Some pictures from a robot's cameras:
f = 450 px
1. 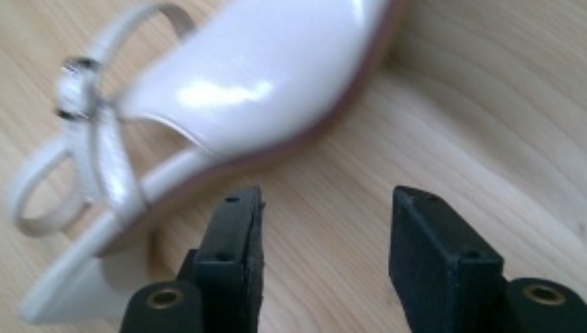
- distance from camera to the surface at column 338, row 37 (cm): 12.0
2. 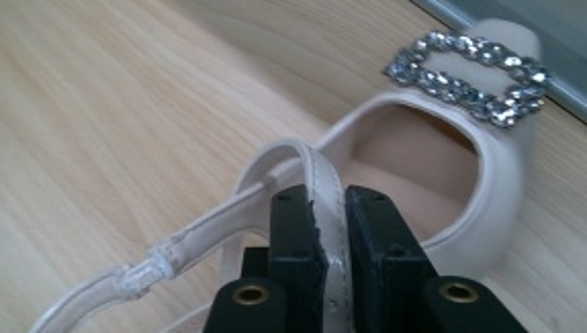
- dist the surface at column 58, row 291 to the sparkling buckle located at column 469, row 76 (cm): 20.0
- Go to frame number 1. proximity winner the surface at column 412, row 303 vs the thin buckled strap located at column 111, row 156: surface at column 412, row 303
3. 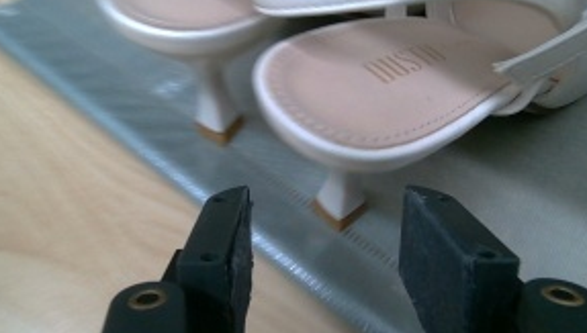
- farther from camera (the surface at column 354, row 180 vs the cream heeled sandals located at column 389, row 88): surface at column 354, row 180
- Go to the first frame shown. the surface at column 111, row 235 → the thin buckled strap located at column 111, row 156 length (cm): 2.7
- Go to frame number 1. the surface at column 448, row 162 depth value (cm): 17.9
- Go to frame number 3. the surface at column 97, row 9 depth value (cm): 24.3
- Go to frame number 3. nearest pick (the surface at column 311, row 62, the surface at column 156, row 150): surface at column 311, row 62
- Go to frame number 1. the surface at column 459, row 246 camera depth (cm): 7.5
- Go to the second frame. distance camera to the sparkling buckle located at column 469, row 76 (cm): 17.2
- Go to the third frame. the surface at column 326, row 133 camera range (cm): 10.4
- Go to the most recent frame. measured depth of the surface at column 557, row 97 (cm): 17.9
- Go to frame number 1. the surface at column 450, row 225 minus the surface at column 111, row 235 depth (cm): -5.5
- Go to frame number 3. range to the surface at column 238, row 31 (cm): 13.0
